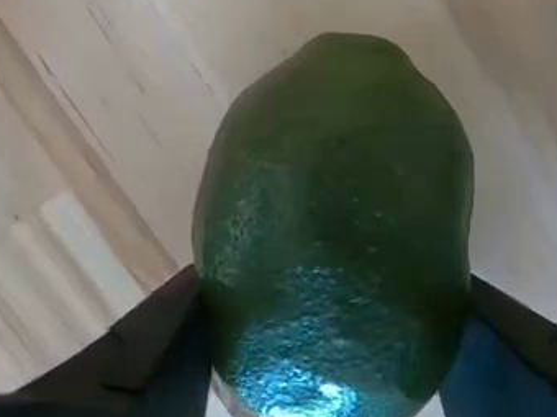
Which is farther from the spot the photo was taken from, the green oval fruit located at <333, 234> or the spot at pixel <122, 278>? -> spot at pixel <122, 278>
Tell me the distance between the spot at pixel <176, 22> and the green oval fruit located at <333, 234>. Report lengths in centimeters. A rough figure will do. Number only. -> 6
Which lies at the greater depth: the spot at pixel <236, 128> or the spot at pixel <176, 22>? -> spot at pixel <176, 22>
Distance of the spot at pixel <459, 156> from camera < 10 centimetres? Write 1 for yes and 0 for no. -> 1
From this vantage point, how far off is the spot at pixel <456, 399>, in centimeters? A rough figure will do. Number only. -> 9
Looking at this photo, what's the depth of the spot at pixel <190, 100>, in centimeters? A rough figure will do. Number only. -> 11
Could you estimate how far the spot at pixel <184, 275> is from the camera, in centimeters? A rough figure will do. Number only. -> 10
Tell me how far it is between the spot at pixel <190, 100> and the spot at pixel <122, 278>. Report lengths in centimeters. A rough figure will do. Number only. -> 4
